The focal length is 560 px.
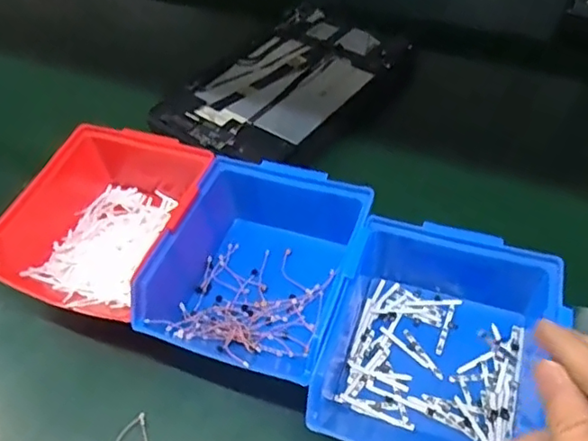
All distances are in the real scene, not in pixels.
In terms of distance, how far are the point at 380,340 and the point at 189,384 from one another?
12.8cm

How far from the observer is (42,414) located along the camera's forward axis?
370 mm

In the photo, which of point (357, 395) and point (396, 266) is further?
point (396, 266)

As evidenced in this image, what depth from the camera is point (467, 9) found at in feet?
4.490

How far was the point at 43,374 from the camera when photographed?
384mm

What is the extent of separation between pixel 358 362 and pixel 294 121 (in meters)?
0.234

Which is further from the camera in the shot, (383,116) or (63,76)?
(63,76)

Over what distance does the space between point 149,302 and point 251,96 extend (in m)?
0.254

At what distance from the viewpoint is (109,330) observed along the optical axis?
43.7 centimetres

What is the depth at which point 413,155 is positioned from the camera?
56.0 cm

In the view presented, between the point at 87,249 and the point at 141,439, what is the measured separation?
0.480ft

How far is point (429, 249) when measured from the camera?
1.316ft

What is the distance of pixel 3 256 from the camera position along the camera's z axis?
0.391 metres

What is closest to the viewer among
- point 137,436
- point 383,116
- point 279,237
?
point 137,436

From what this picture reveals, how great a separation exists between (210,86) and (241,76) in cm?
3.4

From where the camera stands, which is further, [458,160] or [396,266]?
[458,160]

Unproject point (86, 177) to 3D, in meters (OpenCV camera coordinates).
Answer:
(-0.165, -0.034, 0.452)

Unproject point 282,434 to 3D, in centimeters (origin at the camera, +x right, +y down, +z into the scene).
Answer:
(-0.7, 13.1, 34.6)

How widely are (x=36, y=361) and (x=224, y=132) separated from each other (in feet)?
0.779

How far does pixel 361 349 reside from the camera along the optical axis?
0.374m

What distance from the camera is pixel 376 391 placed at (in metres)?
0.357

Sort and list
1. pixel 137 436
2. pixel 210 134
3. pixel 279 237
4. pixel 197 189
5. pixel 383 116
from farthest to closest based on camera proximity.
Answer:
pixel 383 116, pixel 210 134, pixel 279 237, pixel 197 189, pixel 137 436

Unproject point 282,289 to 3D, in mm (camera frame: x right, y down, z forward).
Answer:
(-8, 50, 411)
